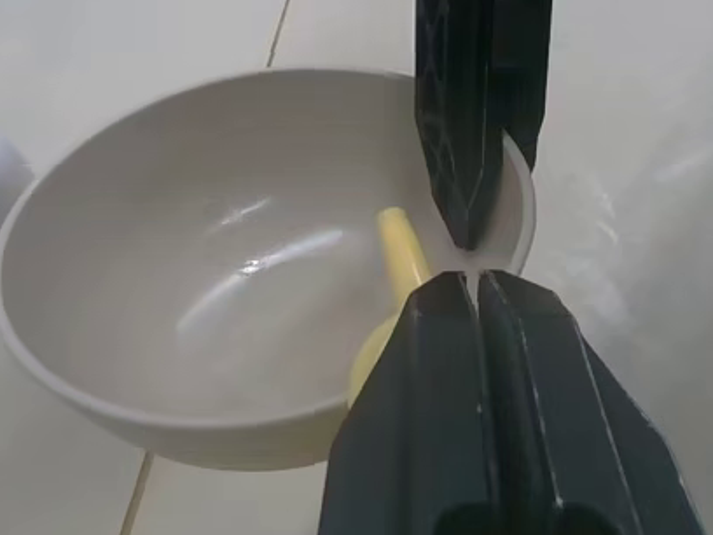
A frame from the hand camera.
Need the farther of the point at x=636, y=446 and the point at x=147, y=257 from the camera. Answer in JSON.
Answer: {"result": "point at x=147, y=257"}
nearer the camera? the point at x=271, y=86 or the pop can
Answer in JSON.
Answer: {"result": null}
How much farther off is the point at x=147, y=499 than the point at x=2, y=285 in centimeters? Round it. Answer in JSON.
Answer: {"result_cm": 17}
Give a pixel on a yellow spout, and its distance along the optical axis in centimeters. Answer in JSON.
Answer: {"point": [399, 250], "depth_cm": 17}
